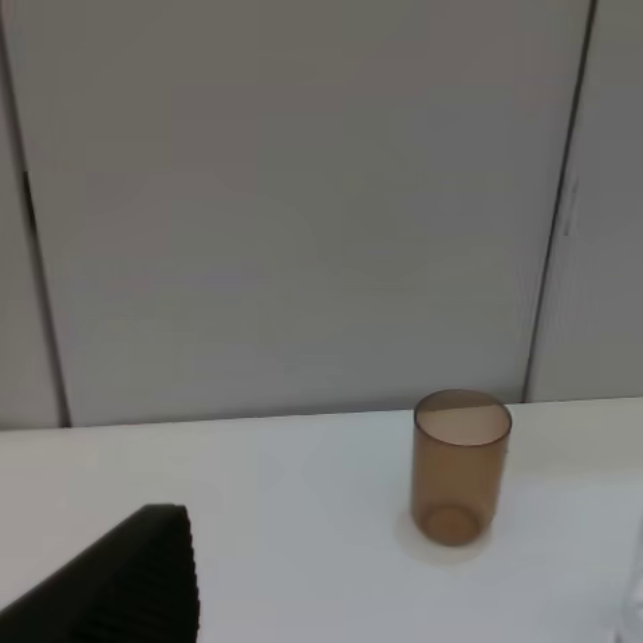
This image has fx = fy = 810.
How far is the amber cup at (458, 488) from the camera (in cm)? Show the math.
True size ≈ 11.0 cm
Edge pixels: (455, 546), (465, 389)
Size in pixels = √((465 − 455)² + (546 − 389)²) = 157 px
Distance = focal length × true size ÷ size in pixels = 810 × 11.0 ÷ 157 = 56.8 cm
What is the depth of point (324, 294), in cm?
64.5
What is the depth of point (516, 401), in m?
0.734
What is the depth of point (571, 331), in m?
0.706
